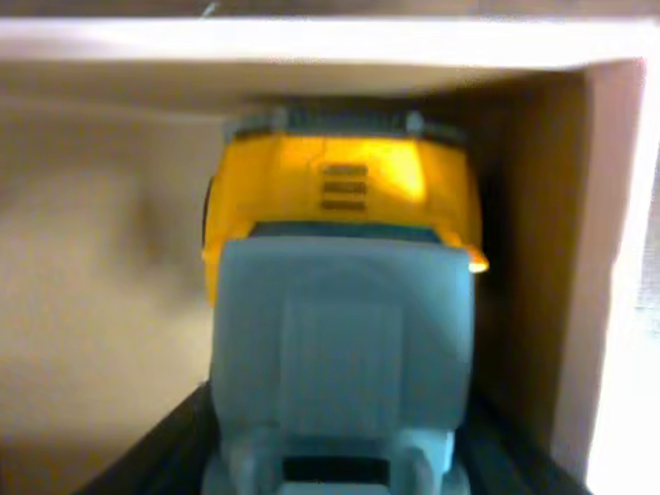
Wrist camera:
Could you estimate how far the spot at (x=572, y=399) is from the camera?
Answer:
72 mm
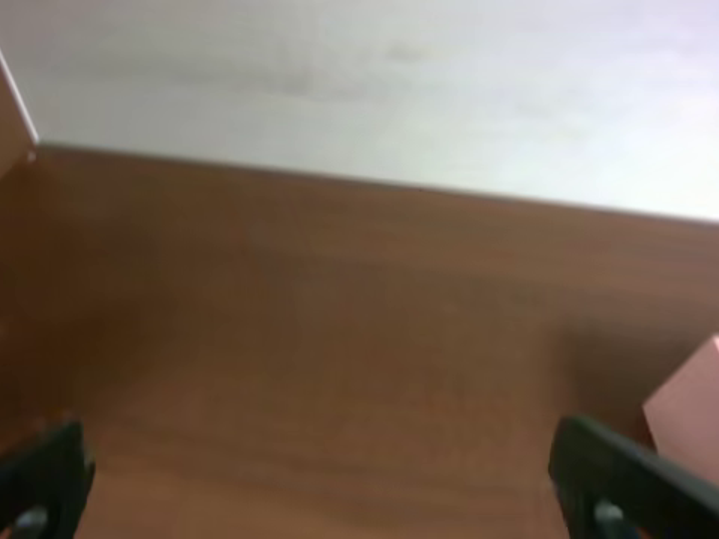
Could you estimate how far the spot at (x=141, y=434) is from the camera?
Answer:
391 mm
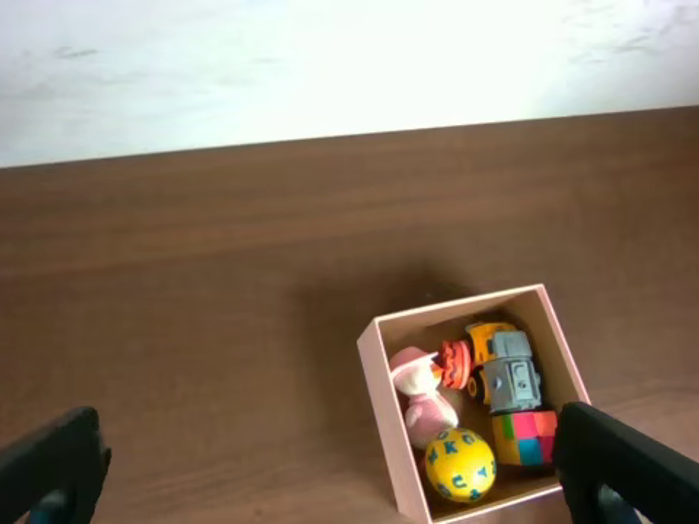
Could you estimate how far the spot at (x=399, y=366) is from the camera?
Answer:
501 mm
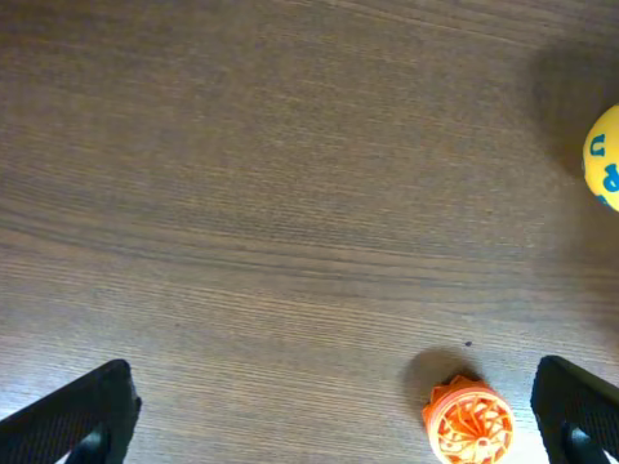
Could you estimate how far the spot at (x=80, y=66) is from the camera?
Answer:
258 mm
